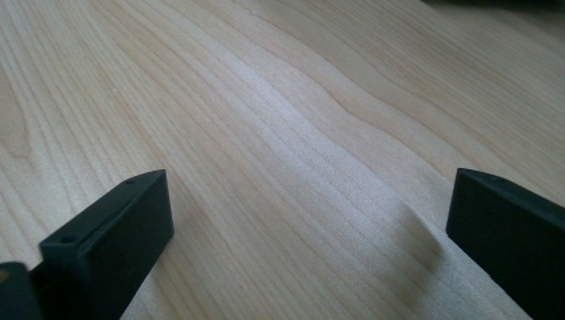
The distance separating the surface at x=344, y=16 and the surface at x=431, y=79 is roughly 6.9 cm.
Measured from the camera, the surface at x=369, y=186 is 13.8 cm away.
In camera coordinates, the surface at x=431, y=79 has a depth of 17.0 cm.
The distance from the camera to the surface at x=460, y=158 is 14.9 cm.
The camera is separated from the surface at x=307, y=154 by 14.3 cm.
